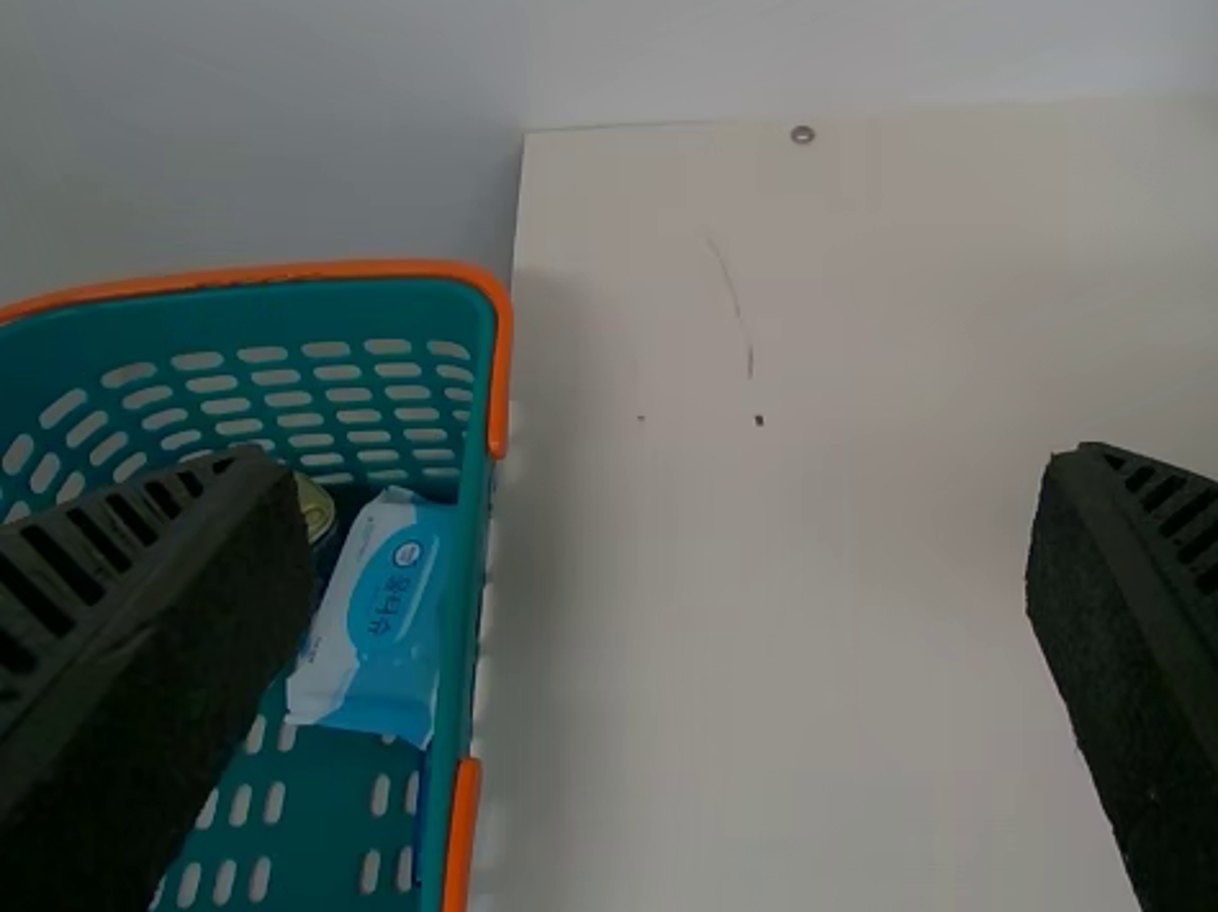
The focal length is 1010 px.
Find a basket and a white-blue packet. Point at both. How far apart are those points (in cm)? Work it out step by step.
Basket: pixel (314, 890), depth: about 49.3 cm
White-blue packet: pixel (366, 669), depth: about 51.5 cm
Difference in the image plane: about 10.6 cm
Depth difference = 51.5 - 49.3 = 2.2 cm
Distance = sqrt(difference in the image plane^2 + depth difference^2) = sqrt(10.6^2 + 2.2^2) = 10.8 cm
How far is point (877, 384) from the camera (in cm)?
50.0
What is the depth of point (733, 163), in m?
0.591
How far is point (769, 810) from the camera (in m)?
0.387
